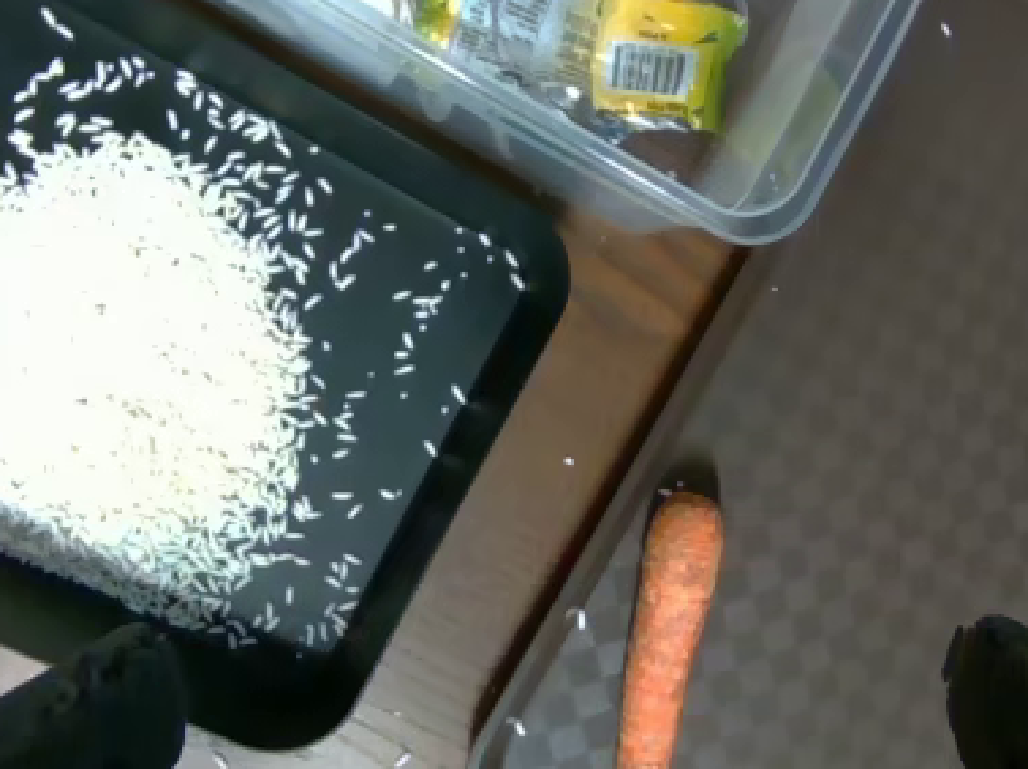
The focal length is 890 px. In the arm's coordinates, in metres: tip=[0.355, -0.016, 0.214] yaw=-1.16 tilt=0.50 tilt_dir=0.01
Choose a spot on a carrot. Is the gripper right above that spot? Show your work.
Carrot: at (681, 550)
Going straight down, the gripper lands at: (424, 451)
Error right in the picture ~ 0.085 m
Error up in the picture ~ -0.032 m
Picture right, in the arm's axes = (cos(yaw), sin(yaw)) = (cos(-1.16), sin(-1.16)) = (0.399, -0.917)
Picture up, in the arm's axes = (-sin(yaw), cos(yaw)) = (0.917, 0.399)
Move = error right * picture right + error up * picture up = 0.085 * (0.399, -0.917) + (-0.032) * (0.917, 0.399) = (0.005, -0.091) m
Target = tip + move = (0.355, -0.016) + (0.005, -0.091) = (0.360, -0.107) m
Length of the move = sqrt(0.005**2 + (-0.091)**2) = 0.091 m
Lined up (within 0.02 m)? 0.091 >= 0.02, so no
